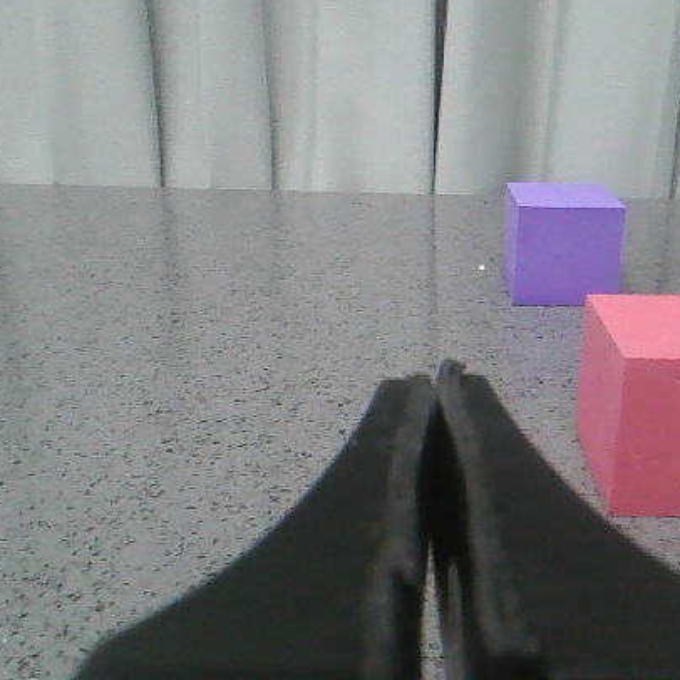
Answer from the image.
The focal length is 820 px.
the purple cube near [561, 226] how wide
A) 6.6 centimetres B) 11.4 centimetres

A

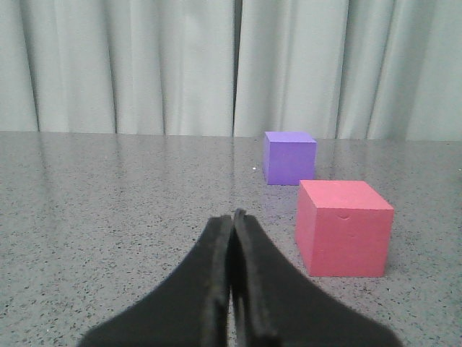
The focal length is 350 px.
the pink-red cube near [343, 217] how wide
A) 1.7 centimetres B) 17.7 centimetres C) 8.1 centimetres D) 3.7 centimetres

C

